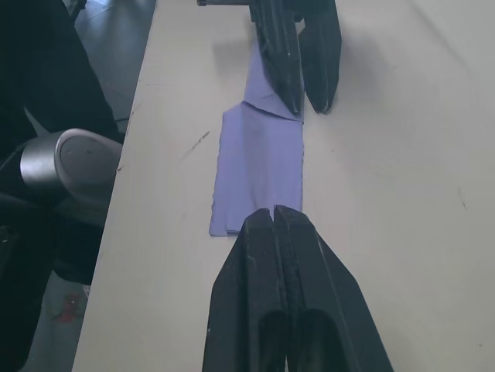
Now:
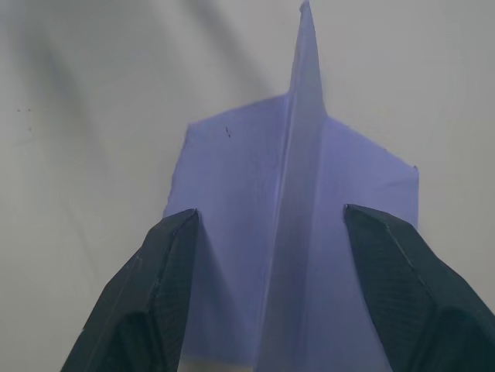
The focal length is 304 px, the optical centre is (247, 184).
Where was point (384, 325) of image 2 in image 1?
on the gripper
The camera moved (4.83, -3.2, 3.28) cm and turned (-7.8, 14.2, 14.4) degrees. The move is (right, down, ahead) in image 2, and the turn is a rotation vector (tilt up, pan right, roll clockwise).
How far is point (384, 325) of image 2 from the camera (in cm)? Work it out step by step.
Same point in image 1: it moves with the camera, so can't triangulate
Estimated depth ~ 7.3 cm
